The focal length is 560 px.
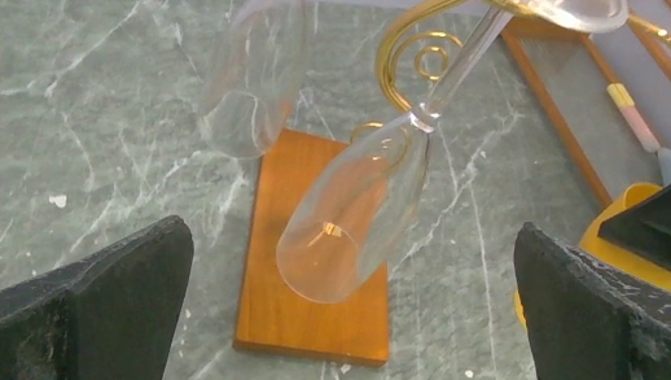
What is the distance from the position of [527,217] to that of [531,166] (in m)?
0.081

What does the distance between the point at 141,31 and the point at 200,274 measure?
0.275 m

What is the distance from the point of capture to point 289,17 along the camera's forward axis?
29.0 centimetres

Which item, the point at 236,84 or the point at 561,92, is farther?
the point at 561,92

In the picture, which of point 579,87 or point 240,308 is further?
point 579,87

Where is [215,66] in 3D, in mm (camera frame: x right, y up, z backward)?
(-68, 71, -323)

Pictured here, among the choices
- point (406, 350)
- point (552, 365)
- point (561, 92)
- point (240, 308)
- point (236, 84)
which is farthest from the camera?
point (561, 92)

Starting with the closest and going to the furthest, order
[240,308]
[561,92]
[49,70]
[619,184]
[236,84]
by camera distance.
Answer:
[236,84], [240,308], [49,70], [619,184], [561,92]

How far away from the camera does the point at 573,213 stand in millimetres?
639

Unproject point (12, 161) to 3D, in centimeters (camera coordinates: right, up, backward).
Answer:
(-25.3, 2.3, -45.5)

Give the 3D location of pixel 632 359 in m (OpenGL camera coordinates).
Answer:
(0.043, -0.024, -0.079)

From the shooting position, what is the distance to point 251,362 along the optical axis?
426 mm

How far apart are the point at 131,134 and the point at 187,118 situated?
2.10 inches

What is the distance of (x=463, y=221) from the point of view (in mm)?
575

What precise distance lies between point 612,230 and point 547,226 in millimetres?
203

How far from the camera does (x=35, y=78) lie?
505 mm

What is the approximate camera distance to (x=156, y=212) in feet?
1.540

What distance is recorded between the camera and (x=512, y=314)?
20.82 inches

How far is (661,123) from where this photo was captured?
0.764 m

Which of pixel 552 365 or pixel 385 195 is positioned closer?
pixel 552 365

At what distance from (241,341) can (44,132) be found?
24.2 cm

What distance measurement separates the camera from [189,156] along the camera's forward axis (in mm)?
511

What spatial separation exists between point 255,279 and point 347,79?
288mm
